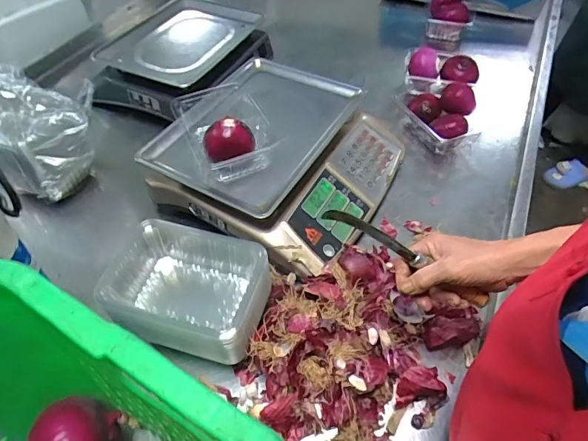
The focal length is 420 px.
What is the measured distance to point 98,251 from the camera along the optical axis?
0.750m

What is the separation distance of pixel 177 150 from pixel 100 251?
26.5cm

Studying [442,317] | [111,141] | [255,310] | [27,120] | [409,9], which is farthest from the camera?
[409,9]

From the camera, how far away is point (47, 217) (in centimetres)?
69.4

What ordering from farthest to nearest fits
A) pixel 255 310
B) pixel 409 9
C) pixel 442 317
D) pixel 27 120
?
1. pixel 409 9
2. pixel 27 120
3. pixel 442 317
4. pixel 255 310

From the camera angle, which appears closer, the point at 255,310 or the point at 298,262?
the point at 255,310

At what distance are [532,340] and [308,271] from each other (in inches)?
14.26

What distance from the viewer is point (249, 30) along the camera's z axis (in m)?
0.932

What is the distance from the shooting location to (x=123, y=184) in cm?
73.5

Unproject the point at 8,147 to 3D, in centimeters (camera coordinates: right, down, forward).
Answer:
(-40.3, -10.3, 58.7)

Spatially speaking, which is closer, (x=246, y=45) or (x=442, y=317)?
(x=442, y=317)

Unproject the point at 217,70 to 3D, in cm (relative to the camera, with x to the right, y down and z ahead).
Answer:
(-15.0, -29.3, 81.4)

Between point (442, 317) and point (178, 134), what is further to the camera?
point (178, 134)

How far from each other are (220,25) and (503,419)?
892mm

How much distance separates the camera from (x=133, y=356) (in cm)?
26.6

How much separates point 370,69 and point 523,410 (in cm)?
88.4

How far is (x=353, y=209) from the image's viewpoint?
0.670 metres

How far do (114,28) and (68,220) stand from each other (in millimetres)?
608

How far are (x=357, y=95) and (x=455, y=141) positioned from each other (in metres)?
0.213

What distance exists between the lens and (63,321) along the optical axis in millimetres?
282

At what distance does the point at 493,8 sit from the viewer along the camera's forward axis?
3.640 ft

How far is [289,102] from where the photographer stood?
706 millimetres

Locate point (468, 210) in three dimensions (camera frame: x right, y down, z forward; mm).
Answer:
(296, -17, 707)
